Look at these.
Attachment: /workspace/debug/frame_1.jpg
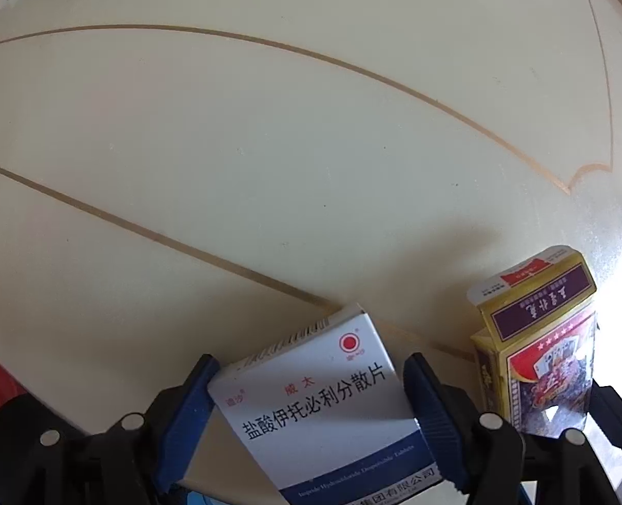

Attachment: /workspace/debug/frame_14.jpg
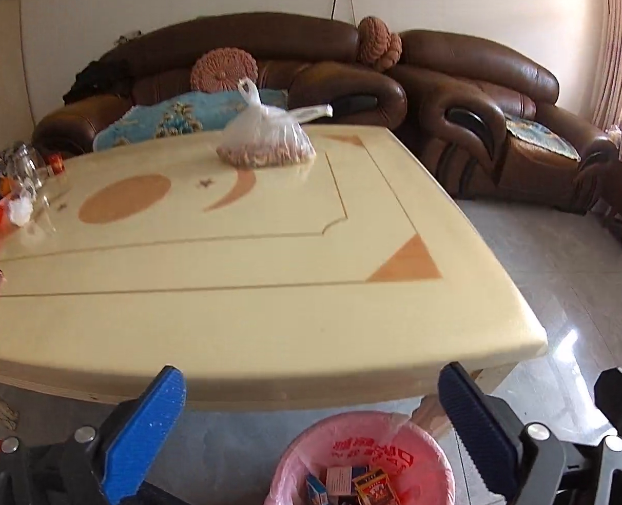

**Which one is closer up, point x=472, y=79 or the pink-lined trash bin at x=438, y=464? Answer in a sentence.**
Looking at point x=472, y=79 and the pink-lined trash bin at x=438, y=464, what sits nearer the lens is the pink-lined trash bin at x=438, y=464.

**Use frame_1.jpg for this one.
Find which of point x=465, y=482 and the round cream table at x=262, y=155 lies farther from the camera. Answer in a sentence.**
Of the pair point x=465, y=482 and the round cream table at x=262, y=155, the one farther out is the round cream table at x=262, y=155.

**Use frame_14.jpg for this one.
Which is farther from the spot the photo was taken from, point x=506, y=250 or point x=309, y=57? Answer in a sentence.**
Of point x=506, y=250 and point x=309, y=57, the one sitting further away is point x=309, y=57.

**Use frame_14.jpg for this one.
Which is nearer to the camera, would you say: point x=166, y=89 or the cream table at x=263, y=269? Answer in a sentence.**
In the comparison between point x=166, y=89 and the cream table at x=263, y=269, the closer to the camera is the cream table at x=263, y=269.

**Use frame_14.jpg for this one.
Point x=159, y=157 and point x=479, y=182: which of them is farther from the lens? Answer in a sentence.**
From the camera's viewpoint, the farther of point x=159, y=157 and point x=479, y=182 is point x=479, y=182.

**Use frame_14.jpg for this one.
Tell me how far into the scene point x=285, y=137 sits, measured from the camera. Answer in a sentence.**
Relative to the camera, point x=285, y=137 sits at a depth of 25 inches.

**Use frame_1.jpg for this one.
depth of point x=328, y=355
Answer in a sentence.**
The distance from the camera to point x=328, y=355 is 4 inches.

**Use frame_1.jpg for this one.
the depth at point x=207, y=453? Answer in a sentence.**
Point x=207, y=453 appears at a camera distance of 4 inches.

